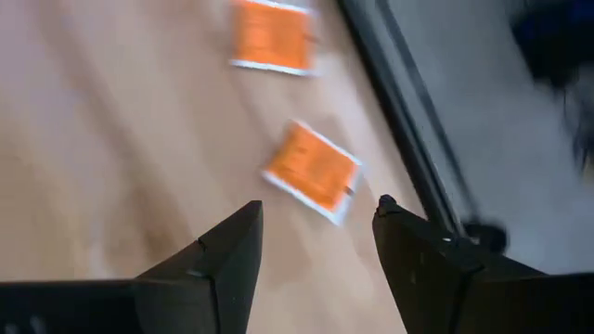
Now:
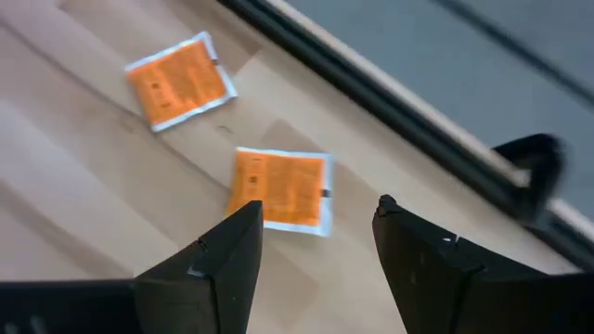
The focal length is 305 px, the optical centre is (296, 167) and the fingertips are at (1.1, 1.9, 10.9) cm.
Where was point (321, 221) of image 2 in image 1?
[338, 211]
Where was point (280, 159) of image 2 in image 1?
[327, 146]
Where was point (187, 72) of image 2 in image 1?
[282, 31]
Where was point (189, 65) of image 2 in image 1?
[287, 27]
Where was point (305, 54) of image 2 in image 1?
[378, 75]
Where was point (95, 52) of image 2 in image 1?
out of view
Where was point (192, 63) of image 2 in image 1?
[290, 27]
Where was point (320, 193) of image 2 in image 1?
[345, 189]
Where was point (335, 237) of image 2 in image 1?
[342, 228]
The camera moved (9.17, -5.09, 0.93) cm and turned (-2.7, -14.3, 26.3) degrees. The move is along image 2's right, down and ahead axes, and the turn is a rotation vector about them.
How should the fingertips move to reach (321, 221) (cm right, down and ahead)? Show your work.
In image 1: (338, 211)
Lens distortion: small
With the camera's turn undone = (338, 211) rotated by (2.7, 14.3, -26.3) degrees = (430, 157)
Disparity in x = 430 - 321 = 109 px
Pixels from centre = 430 - 296 = 134 px
Depth = (focal length * move right - pixels from centre * move ahead) / disparity = (305 * 9.17 - 134 * 0.93) / 109 = (2796.85 - 124.62) / 109 = 2672.23 / 109 = 24.5 cm
Right of the camera = (x - centre x) * depth / focal length = (321 - 296) * 24.5 / 305 = 2.0 cm
Down from the camera = (y - centre y) * depth / focal length = (221 - 167) * 24.5 / 305 = 4.3 cm
From the fingertips = (right, down, depth) - fingertips = (2.0, 4.3, 24.5) - (1.1, 1.9, 10.9) = (0.9, 2.4, 13.6) cm
Would the fingertips close on that exact spot? no
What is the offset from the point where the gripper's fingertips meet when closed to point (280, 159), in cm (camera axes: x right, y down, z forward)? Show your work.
In image 1: (327, 146)
Lens distortion: small
With the camera's turn undone = (327, 146) rotated by (2.7, 14.3, -26.3) degrees = (388, 100)
Disparity in x = 388 - 280 = 108 px
Pixels from centre = 388 - 296 = 92 px
Depth = (focal length * move right - pixels from centre * move ahead) / disparity = (305 * 9.17 - 92 * 0.93) / 108 = (2796.85 - 85.56) / 108 = 2711.29 / 108 = 25.1 cm
Right of the camera = (x - centre x) * depth / focal length = (280 - 296) * 25.1 / 305 = -1.3 cm
Down from the camera = (y - centre y) * depth / focal length = (159 - 167) * 25.1 / 305 = -0.7 cm
From the fingertips = (right, down, depth) - fingertips = (-1.3, -0.7, 25.1) - (1.1, 1.9, 10.9) = (-2.4, -2.6, 14.2) cm
Would the fingertips close on that exact spot? no
